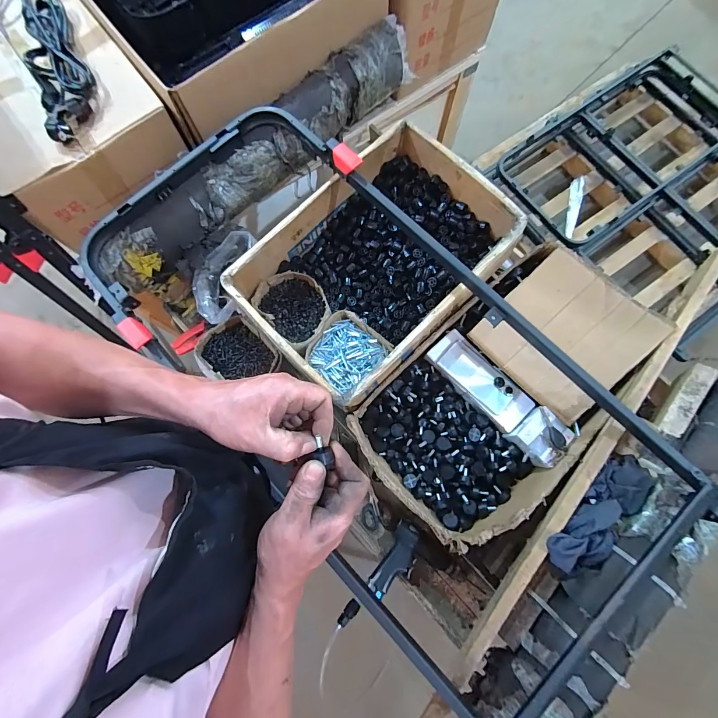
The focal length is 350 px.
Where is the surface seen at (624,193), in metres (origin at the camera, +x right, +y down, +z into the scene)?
(1.166, -0.726, 1.531)

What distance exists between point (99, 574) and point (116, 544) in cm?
2.2

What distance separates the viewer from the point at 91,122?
0.661 meters

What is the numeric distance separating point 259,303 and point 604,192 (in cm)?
167.7

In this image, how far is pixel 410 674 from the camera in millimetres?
1267

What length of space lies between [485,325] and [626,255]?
129.8 centimetres

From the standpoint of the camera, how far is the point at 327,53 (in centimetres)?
75.7

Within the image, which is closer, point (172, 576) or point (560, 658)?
point (172, 576)

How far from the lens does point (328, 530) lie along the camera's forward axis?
0.327m

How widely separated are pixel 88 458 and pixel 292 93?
803 mm

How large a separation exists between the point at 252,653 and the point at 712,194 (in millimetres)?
2272

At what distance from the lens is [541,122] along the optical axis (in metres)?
1.577

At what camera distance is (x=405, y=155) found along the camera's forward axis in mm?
794

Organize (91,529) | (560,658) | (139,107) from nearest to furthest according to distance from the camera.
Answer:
1. (91,529)
2. (560,658)
3. (139,107)

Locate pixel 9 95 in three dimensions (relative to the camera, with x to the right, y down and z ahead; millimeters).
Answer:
(-692, -521, 689)

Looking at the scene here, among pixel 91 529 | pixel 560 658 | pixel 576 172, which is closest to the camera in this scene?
pixel 91 529

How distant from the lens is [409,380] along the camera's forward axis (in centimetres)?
72.9

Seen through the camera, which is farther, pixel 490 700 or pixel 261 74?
pixel 261 74

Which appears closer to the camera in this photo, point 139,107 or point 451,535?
point 451,535

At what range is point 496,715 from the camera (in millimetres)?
521

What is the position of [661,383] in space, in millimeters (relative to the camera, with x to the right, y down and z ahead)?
(677, 55, 779)

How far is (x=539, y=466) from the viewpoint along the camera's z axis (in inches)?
26.66

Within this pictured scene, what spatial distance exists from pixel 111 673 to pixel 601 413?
2.443ft
